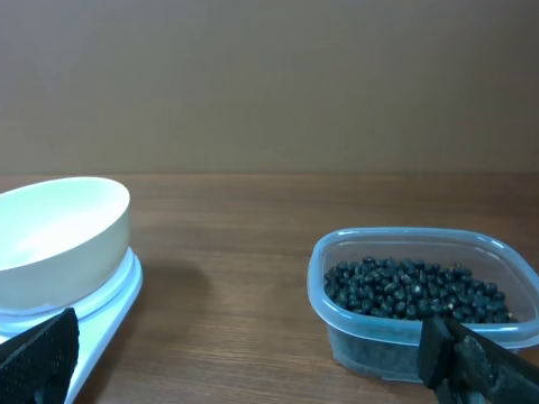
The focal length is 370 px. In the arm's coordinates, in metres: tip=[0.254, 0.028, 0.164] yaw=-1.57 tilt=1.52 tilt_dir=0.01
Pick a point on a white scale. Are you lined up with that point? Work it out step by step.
White scale: at (107, 303)
Spot straight below the gripper: below the image
Gap right in the image ≈ -0.146 m
Gap up in the image ≈ 0.181 m
Image right, in the arm's axes = (cos(yaw), sin(yaw)) = (cos(-1.57), sin(-1.57)) = (0.001, -1.000)
Image up, in the arm's axes = (-sin(yaw), cos(yaw)) = (1.000, 0.001)
Move = gap right · image right + gap up · image up = -0.146 · (0.001, -1.000) + 0.181 · (1.000, 0.001) = (0.181, 0.146) m
Target = tip + move = (0.254, 0.028) + (0.181, 0.146) = (0.435, 0.174) m
Distance to move = √(0.181² + 0.146²) = 0.233 m
Lined up (within 0.02 m)? 0.233 ≥ 0.02, so no
